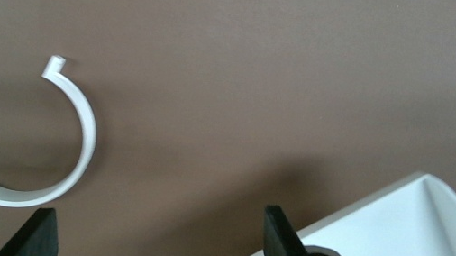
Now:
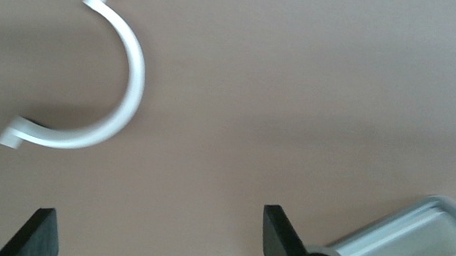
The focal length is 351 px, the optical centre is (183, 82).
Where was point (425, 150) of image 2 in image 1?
hidden
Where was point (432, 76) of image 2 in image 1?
[376, 142]
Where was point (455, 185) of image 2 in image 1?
hidden
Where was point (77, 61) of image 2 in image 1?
[34, 125]
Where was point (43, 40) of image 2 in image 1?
[5, 105]
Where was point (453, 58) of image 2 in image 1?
[395, 125]
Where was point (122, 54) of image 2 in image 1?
[76, 120]
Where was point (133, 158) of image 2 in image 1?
[85, 219]
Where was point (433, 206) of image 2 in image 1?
out of view
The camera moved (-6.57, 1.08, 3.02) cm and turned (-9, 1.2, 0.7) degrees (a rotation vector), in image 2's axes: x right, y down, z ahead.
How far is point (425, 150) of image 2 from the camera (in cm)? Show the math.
Same point in image 1: hidden, so can't triangulate
Estimated depth ≈ 44.2 cm
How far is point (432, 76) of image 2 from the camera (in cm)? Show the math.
Same point in image 1: (376, 142)
Lens distortion: small
Without the rotation = (376, 142) rotated by (9, -1.2, -0.7) degrees = (364, 84)
Parallax in x = 364 − 432 = -68 px
Pixels from centre = 364 − 183 = 181 px
Depth = (focal length × move right − pixels from centre × move ahead) ÷ parallax = (351 × (-6.57) − 181 × 3.02) ÷ (-68) = (-2306.07 − 546.62) ÷ (-68) = -2852.69 ÷ (-68) = 42.0 cm
